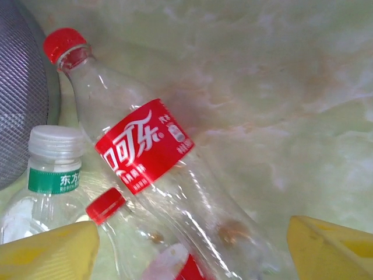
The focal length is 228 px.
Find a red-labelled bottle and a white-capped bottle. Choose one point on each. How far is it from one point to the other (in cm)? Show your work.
Red-labelled bottle: pixel (143, 146), depth ≈ 14.9 cm
White-capped bottle: pixel (52, 157), depth ≈ 17.7 cm
Gap in the image plane ≈ 7.8 cm
Depth gap = 17.7 - 14.9 = 2.8 cm
Total distance = √(gap in the image plane² + depth gap²) = √(7.8² + 2.8²) = 8.3 cm
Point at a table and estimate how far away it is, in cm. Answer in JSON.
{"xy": [291, 87], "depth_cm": 19.1}
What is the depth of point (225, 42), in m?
0.191
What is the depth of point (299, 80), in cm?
19.0
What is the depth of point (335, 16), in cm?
17.9
